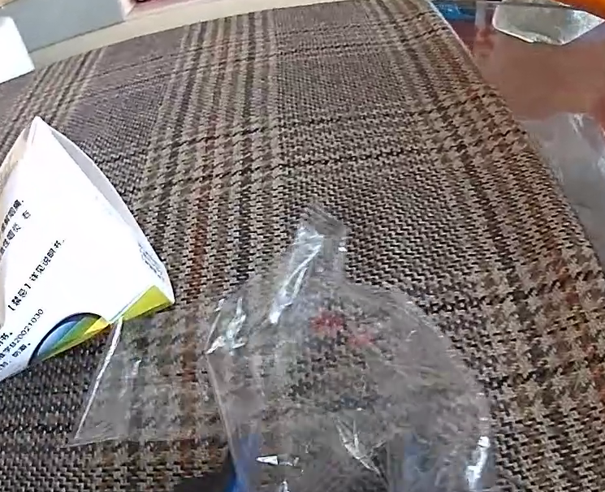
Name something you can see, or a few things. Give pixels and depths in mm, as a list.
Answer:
- plaid cloth [327,110]: 224 mm

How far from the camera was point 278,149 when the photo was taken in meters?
0.208

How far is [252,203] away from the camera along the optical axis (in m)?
0.188

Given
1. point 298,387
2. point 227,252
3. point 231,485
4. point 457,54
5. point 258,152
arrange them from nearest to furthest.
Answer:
point 231,485 → point 298,387 → point 227,252 → point 258,152 → point 457,54

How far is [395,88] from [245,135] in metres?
0.076

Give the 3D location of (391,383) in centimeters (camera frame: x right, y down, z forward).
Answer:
(2.4, 3.7, 13.0)

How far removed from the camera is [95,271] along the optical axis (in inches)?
4.77

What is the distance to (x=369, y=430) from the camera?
0.121 metres

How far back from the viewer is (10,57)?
1.087 meters

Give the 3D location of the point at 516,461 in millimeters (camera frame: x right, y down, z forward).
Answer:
(55, 54, 112)

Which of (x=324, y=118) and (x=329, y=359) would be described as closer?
(x=329, y=359)

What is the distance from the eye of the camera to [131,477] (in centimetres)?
12.3

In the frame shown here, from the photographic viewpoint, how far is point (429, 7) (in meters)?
0.285

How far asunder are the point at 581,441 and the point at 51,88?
13.73 inches

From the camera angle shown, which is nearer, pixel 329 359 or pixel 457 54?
pixel 329 359

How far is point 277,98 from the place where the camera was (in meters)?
0.237

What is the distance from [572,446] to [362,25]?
10.25 inches

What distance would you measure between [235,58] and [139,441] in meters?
0.219
